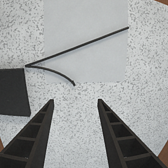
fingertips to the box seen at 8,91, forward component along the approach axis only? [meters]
0.227
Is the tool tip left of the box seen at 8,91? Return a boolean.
False
